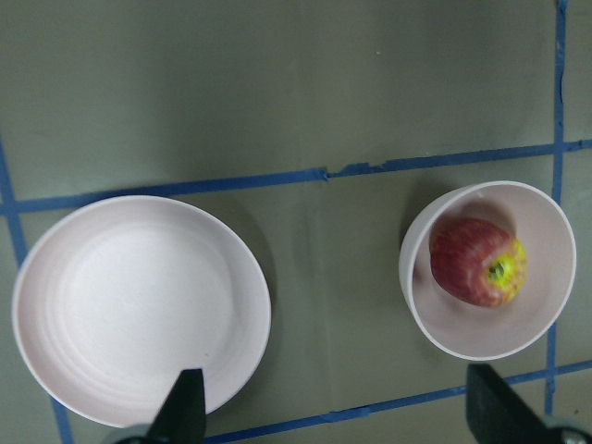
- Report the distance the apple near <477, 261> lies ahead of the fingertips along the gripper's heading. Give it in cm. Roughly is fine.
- Approx. 19 centimeters
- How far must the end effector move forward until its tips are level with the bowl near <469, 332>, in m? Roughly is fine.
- Approx. 0.21 meters
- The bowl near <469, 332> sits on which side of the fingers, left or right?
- Right
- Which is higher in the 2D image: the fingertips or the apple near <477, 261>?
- The apple near <477, 261>
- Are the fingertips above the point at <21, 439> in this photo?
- Yes
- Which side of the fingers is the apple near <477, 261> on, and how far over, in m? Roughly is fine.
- Right 0.13 meters
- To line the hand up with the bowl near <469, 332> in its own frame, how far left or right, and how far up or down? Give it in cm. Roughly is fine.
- Right 14 centimeters; down 6 centimeters
